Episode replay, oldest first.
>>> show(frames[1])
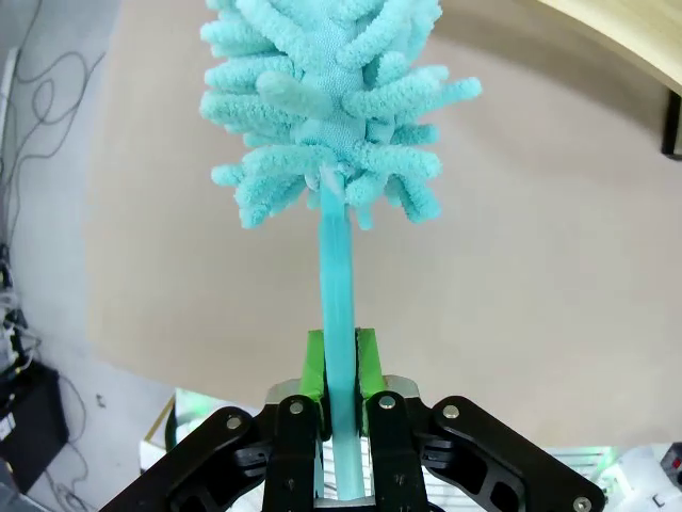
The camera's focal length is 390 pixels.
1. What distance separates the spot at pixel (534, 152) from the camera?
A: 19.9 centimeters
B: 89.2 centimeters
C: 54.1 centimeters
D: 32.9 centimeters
D
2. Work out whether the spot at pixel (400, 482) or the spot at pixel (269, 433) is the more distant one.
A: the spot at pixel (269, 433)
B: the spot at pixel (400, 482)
A
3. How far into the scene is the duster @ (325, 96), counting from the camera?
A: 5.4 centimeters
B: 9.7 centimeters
B
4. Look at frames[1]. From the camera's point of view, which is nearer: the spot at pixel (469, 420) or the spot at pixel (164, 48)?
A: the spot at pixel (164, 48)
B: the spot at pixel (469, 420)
B
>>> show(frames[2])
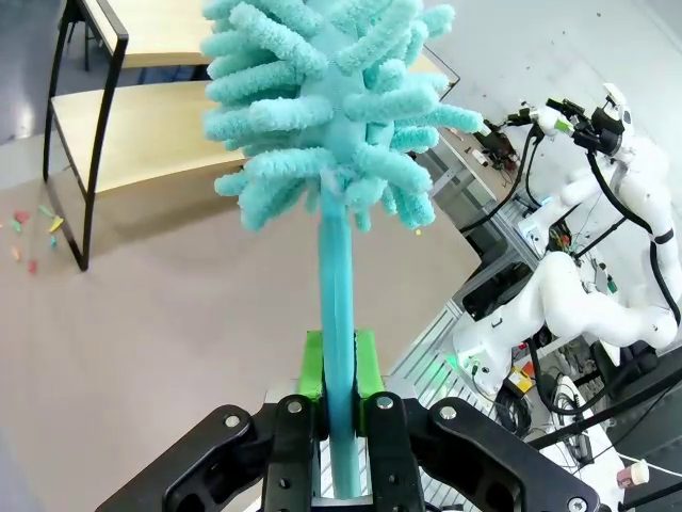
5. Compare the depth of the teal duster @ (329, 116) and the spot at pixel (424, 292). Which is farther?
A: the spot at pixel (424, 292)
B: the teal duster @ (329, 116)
A
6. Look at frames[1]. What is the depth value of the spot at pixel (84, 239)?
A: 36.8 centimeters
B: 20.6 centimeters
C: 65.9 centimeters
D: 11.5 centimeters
A
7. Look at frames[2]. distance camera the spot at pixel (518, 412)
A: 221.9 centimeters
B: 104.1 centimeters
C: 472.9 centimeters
B
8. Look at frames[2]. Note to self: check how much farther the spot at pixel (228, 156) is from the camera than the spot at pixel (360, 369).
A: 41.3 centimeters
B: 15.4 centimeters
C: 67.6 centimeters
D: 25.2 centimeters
A
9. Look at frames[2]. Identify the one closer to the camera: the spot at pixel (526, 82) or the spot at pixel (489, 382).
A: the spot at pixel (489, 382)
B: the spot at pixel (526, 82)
A
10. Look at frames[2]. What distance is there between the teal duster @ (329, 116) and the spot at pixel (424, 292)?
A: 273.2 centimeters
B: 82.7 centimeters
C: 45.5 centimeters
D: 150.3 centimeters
B
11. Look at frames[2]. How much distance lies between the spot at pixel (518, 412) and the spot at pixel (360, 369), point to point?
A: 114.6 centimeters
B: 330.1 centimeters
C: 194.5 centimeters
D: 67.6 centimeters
A
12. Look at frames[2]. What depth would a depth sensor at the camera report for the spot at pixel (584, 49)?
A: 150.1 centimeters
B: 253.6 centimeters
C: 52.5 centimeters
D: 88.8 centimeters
B
